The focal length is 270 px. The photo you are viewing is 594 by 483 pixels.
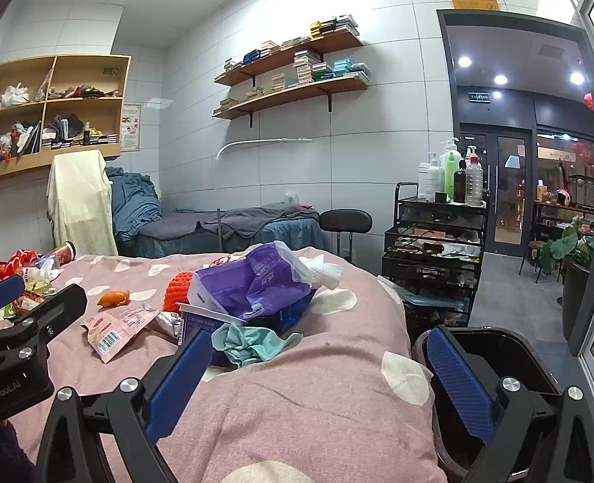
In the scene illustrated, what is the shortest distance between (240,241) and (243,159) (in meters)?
1.089

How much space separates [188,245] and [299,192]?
802 millimetres

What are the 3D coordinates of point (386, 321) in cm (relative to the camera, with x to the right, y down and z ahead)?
(12.0, 10.8, 33.7)

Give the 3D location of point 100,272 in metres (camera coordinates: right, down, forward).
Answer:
(-0.632, 0.089, 0.681)

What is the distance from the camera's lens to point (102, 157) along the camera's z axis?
1.453m

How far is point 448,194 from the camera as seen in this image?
896mm

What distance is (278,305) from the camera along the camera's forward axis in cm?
30.8

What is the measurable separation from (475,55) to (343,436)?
411.6cm

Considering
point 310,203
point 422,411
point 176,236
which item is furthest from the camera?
point 310,203

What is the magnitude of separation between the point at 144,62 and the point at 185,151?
158.2 centimetres

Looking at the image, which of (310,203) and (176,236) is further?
(310,203)

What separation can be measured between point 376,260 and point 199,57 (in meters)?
2.619

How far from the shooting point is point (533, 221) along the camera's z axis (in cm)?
269.0

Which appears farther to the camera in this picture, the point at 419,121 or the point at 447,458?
the point at 419,121

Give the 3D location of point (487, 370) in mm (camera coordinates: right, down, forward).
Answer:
(63, 43, 65)

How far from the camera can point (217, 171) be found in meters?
2.230

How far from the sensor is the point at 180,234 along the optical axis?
1.396 metres

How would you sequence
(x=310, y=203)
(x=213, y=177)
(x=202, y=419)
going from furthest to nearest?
(x=213, y=177) → (x=310, y=203) → (x=202, y=419)

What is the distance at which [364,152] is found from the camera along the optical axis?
1.444m

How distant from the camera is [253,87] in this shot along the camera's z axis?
1.665 metres

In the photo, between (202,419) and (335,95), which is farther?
(335,95)

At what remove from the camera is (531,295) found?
6.194ft

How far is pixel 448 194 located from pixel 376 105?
2.476ft
